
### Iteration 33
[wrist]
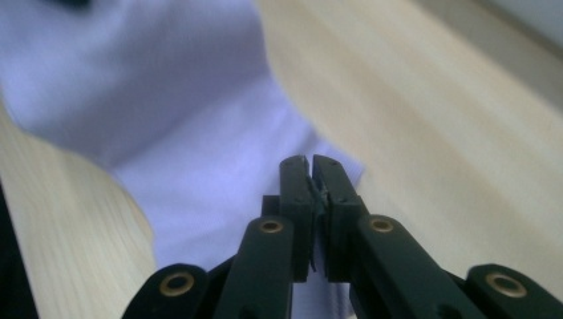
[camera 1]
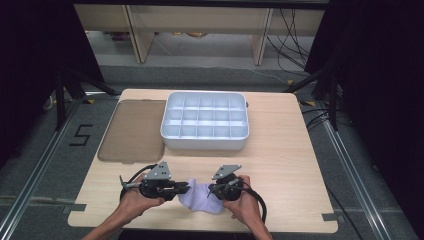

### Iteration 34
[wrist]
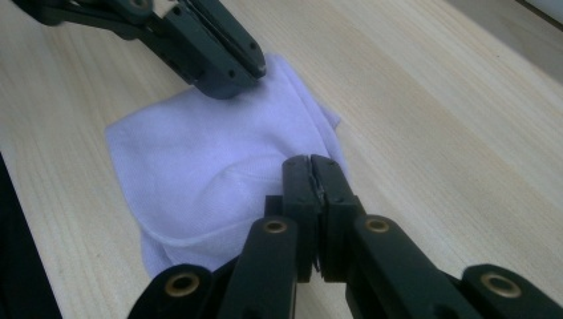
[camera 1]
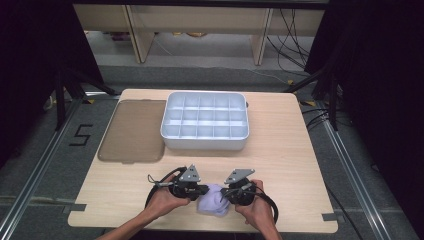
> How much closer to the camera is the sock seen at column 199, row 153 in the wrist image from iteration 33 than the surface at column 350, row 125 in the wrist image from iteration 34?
3 centimetres.
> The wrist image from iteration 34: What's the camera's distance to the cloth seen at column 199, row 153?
12 centimetres.
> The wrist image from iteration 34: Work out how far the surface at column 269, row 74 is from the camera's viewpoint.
13 centimetres.
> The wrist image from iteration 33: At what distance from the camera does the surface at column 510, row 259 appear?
12 centimetres.
